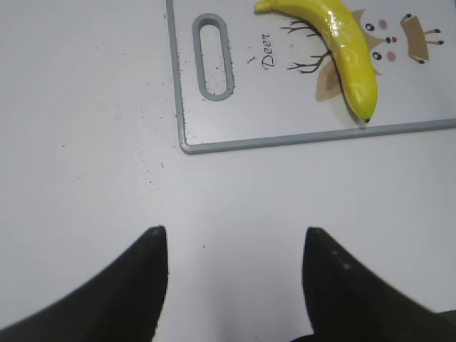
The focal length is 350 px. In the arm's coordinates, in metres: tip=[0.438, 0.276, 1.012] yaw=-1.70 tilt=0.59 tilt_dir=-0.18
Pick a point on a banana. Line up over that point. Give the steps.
Banana: at (331, 18)
Where the gripper would land: (222, 246)
Error right in the picture ~ 0.112 m
Error up in the picture ~ 0.245 m
Picture right, in the arm's axes = (cos(yaw), sin(yaw)) = (cos(-1.70), sin(-1.70)) = (-0.129, -0.992)
Picture up, in the arm's axes = (-sin(yaw), cos(yaw)) = (0.992, -0.129)
Move = error right * picture right + error up * picture up = 0.112 * (-0.129, -0.992) + 0.245 * (0.992, -0.129) = (0.229, -0.143) m
Goal = tip + move = (0.438, 0.276) + (0.229, -0.143) = (0.667, 0.133) m
Length of the move = sqrt(0.229**2 + (-0.143)**2) = 0.270 m
Lined up before moving (within 0.02 m)? 0.270 >= 0.02, so no
